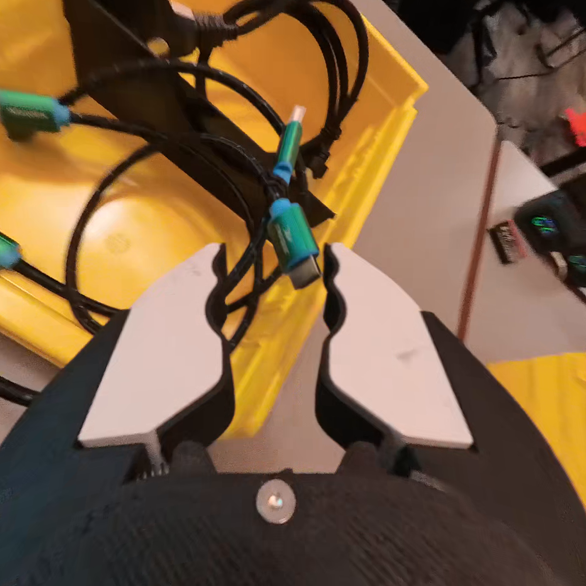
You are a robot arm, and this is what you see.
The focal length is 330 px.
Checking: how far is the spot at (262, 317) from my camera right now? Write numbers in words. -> One hundred ninety-nine millimetres
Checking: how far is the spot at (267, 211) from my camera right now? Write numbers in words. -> One hundred sixty-nine millimetres
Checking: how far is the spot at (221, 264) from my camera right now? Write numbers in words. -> One hundred fifteen millimetres
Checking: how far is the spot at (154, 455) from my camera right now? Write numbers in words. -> Sixty-five millimetres
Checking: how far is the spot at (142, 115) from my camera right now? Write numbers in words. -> Two hundred eleven millimetres
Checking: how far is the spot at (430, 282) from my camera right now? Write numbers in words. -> Three hundred seventy-one millimetres
